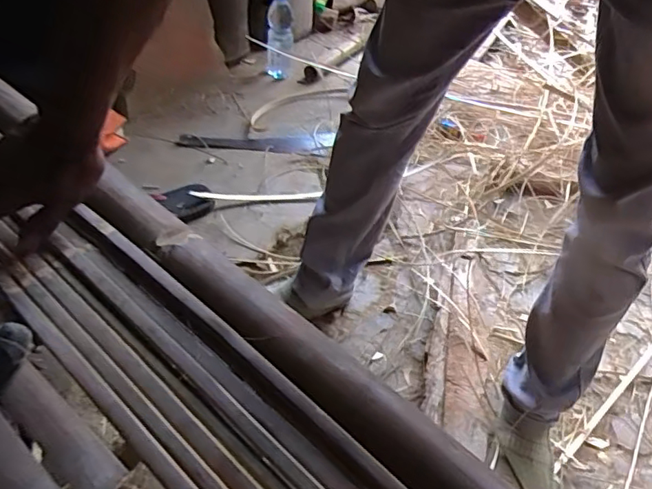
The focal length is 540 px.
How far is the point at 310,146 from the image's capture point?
1218 mm

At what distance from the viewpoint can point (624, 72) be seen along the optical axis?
49.5cm

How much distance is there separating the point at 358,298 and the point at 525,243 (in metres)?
0.367

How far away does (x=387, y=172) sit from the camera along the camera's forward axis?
75.2 centimetres

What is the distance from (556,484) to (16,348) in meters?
0.676

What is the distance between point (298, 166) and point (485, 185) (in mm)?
412

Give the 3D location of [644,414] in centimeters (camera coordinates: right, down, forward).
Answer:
(51.3, 27.4, 81.9)

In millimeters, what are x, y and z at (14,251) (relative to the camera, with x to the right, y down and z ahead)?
(-273, 3, 536)

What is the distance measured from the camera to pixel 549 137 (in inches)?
48.26

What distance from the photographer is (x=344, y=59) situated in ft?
4.731

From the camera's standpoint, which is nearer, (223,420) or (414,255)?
(223,420)

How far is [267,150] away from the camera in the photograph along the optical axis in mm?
1179

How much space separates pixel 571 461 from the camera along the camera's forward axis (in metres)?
0.766

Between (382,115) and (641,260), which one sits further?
(382,115)

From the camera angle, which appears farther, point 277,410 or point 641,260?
point 641,260

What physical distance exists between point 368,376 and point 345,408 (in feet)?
0.126

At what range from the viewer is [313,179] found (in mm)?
1147

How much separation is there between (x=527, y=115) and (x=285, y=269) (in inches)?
31.16

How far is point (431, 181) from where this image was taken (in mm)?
1182

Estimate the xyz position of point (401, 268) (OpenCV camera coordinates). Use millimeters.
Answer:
(146, 43, 1007)

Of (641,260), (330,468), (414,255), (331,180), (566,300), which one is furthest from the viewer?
(414,255)

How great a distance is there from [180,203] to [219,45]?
1.543 feet

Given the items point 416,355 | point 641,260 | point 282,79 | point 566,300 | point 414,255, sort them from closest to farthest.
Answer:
point 641,260 → point 566,300 → point 416,355 → point 414,255 → point 282,79
